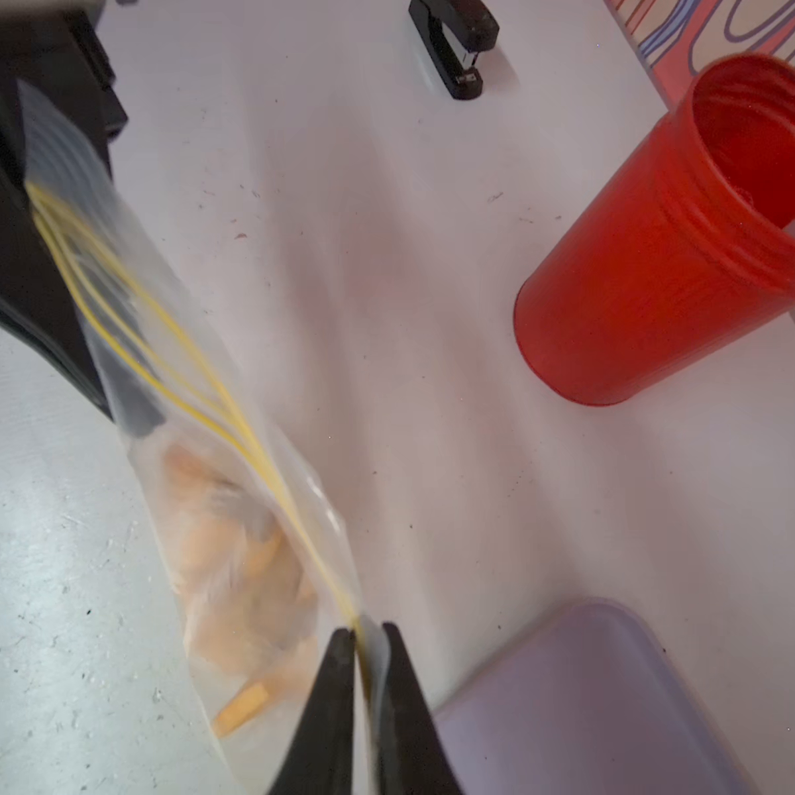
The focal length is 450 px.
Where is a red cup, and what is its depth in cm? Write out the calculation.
Position in the image: (676, 266)
Endpoints: (651, 132), (755, 327)
Span in pixels = √((755 - 651)² + (327 - 132)²) = 221 px
True span ≈ 9.7 cm
Distance from the camera = focal length · true span / span in pixels = 450 · 9.7 / 221 = 19.8 cm
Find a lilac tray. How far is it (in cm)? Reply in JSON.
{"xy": [579, 716], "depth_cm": 25.0}
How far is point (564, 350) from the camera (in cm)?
28.1
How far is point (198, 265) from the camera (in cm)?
29.4
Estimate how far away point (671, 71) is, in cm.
43.5
